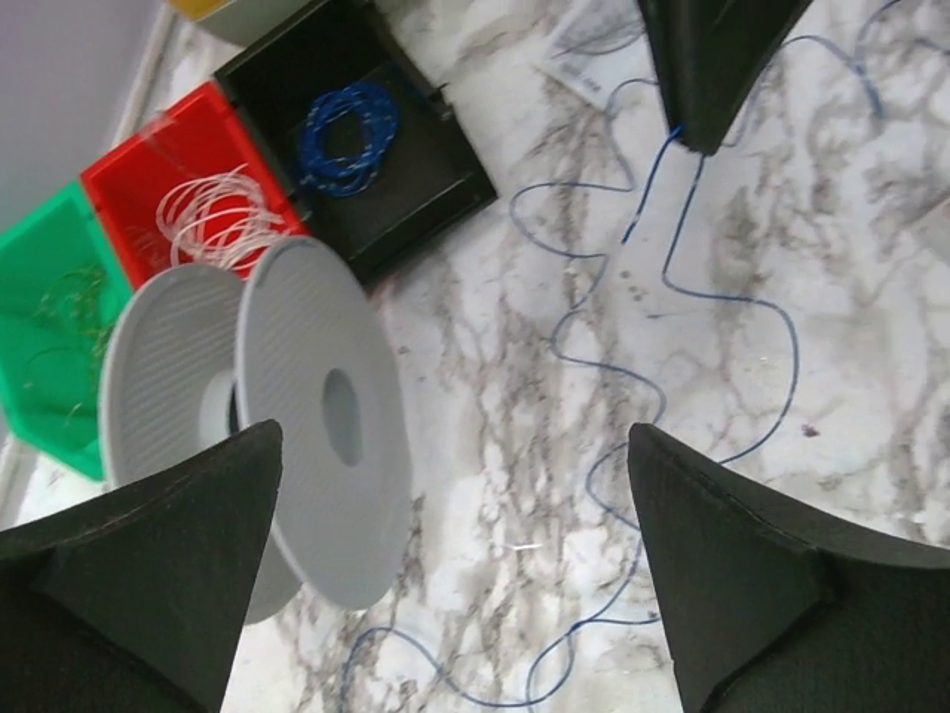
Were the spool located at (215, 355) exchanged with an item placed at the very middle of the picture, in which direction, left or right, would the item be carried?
Left.

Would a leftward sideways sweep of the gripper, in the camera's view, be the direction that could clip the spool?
Yes.

